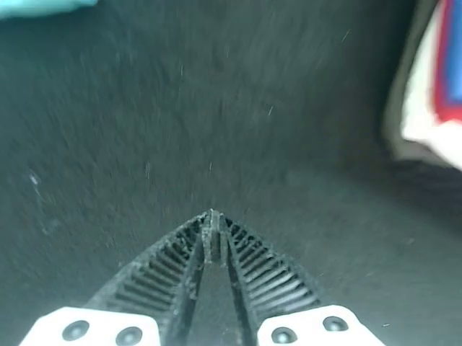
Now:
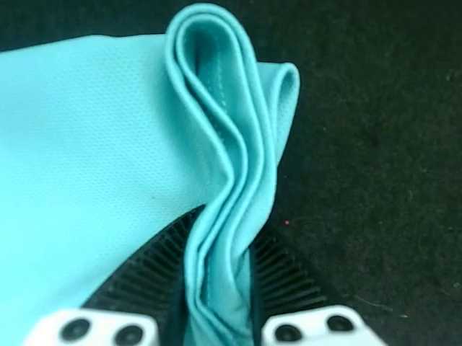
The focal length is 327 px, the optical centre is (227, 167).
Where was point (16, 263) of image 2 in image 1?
out of view
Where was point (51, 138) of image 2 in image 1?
out of view
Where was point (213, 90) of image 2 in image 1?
out of view
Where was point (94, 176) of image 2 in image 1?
out of view
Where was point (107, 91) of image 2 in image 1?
out of view
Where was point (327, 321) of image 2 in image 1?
on the gripper
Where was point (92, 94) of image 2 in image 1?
out of view
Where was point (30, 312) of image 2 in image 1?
out of view
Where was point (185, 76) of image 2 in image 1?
out of view
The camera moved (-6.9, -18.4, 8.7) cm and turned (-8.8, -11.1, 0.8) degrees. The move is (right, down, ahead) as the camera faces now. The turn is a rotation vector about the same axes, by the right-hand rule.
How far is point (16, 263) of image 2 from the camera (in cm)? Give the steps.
Match in image 1: out of view, so can't triangulate
Estimated depth ≈ 12.5 cm
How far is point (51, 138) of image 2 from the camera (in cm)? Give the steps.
Match in image 1: out of view, so can't triangulate
Estimated depth ≈ 12.1 cm
